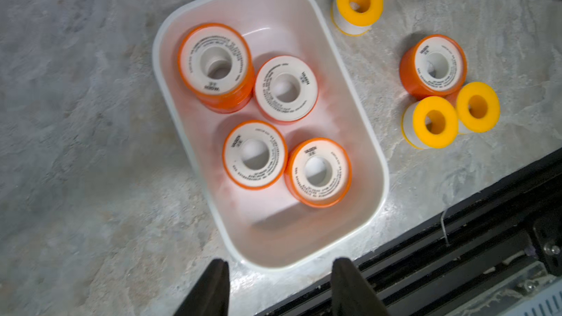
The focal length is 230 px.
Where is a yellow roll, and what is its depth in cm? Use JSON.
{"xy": [476, 103], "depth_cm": 28.6}
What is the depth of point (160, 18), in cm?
27.7
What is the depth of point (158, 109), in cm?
26.8
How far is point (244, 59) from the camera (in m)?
0.23
